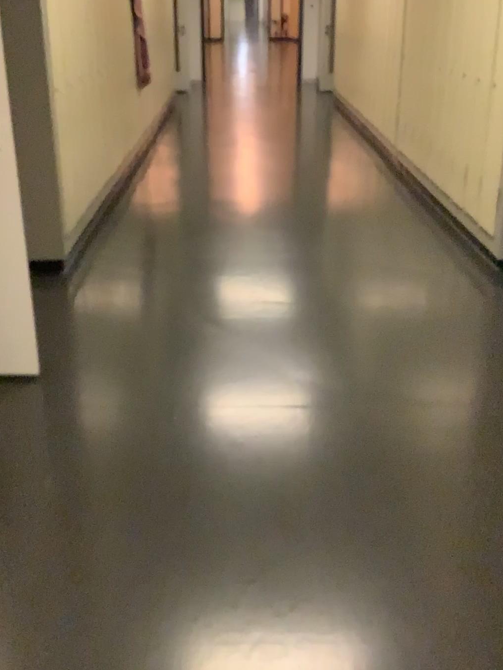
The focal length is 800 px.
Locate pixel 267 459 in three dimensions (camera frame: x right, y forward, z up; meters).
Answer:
(0.05, 2.63, -0.41)

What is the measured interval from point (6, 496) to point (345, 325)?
179cm

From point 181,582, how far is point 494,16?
356 centimetres

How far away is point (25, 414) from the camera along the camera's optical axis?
2.89 m

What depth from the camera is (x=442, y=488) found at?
2479 mm

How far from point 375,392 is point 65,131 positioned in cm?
237

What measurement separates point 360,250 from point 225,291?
1037mm

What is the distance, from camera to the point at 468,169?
4742 mm

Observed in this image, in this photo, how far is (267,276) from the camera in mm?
4288

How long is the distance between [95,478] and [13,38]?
2166mm

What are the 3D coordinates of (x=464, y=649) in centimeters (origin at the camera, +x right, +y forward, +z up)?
(49, 188, -72)

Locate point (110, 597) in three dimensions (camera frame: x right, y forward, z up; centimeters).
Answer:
(-35, 203, -66)

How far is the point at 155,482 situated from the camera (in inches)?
98.8

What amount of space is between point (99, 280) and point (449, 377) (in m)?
1.95

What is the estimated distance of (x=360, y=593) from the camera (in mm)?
2052

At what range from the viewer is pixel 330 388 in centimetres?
309

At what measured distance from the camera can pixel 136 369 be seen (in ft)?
10.6

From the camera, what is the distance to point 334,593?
2050mm
